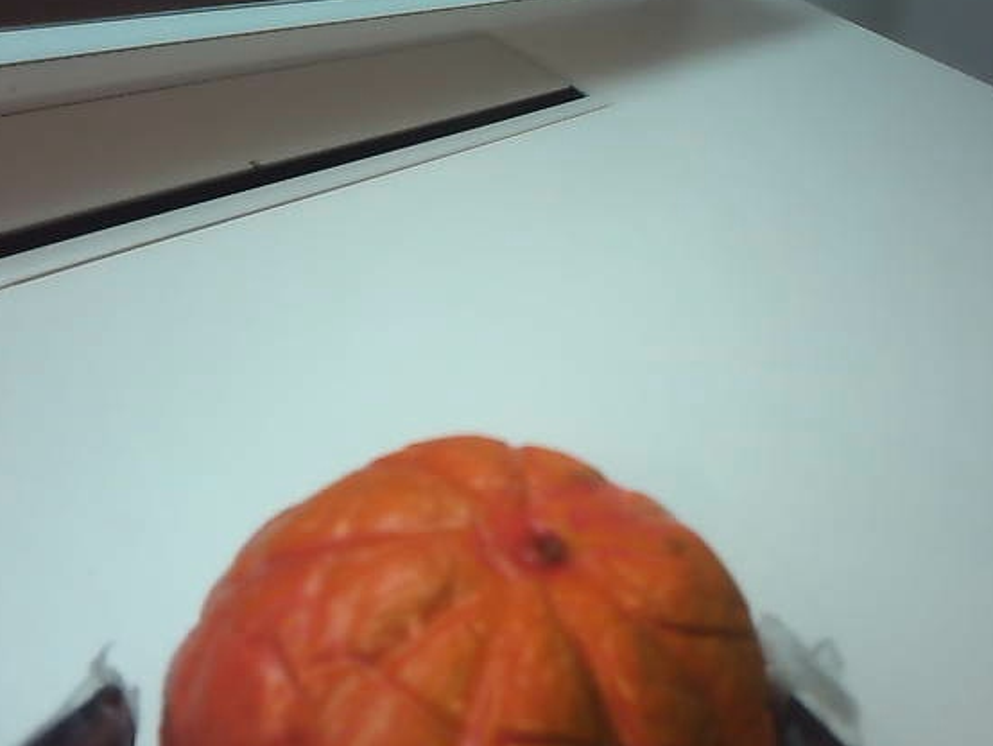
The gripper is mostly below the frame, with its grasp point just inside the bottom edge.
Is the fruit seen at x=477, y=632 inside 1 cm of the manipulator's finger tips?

nope

